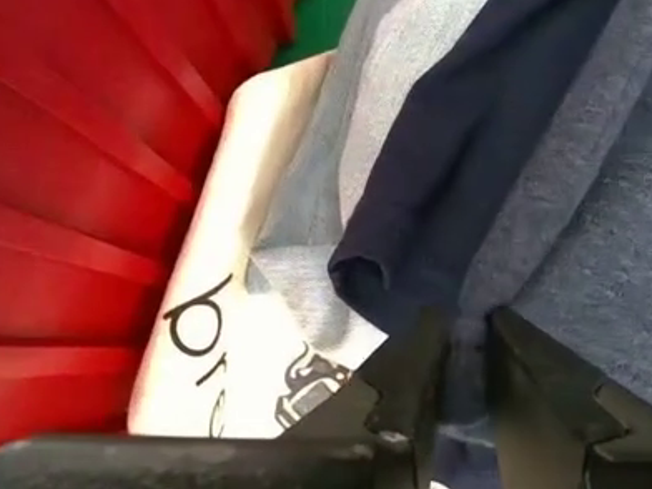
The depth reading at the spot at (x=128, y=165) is 16.4 cm.
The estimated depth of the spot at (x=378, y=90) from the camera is 17.5 cm.
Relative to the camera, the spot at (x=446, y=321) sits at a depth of 9.8 cm.
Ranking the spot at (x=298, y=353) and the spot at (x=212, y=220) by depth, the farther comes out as the spot at (x=298, y=353).
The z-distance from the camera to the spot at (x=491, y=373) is 9.4 cm.
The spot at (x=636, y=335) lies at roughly 12.6 cm from the camera.
